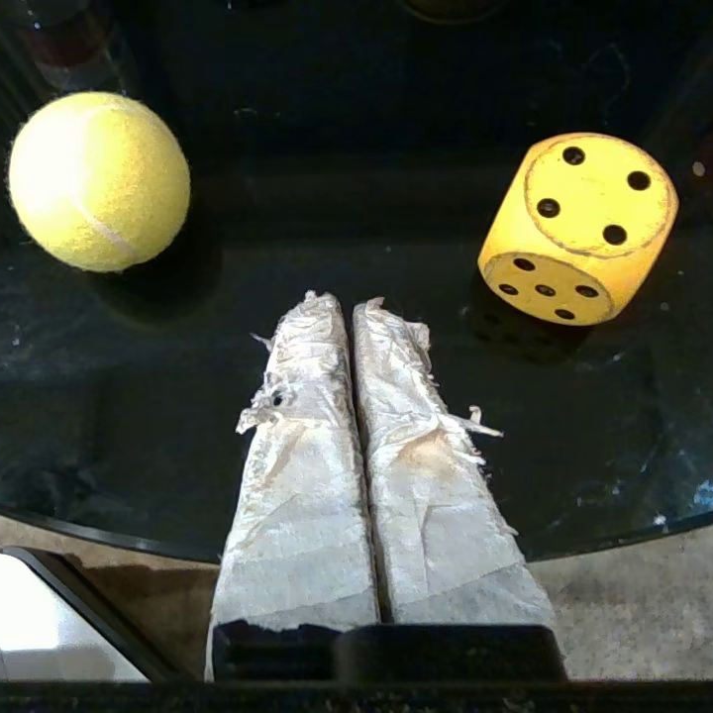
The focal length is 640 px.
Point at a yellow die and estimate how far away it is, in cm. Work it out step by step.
Position in the image: (589, 206)
Edges: (538, 316), (622, 141)
Apparent span = sqrt((622 - 538)^2 + (316 - 141)^2) = 194 px
Physical span ≈ 6.3 cm
Depth = focal length * physical span / apparent span = 640 * 6.3 / 194 = 20.8 cm
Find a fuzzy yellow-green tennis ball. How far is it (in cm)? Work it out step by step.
Position in the image: (96, 174)
Edges: (61, 97), (135, 263)
Apparent span = sqrt((135 - 61)^2 + (263 - 97)^2) = 182 px
Physical span ≈ 6.2 cm
Depth = focal length * physical span / apparent span = 640 * 6.2 / 182 = 21.8 cm
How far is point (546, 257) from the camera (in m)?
0.198
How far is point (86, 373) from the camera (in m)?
0.251
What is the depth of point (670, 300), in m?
0.231
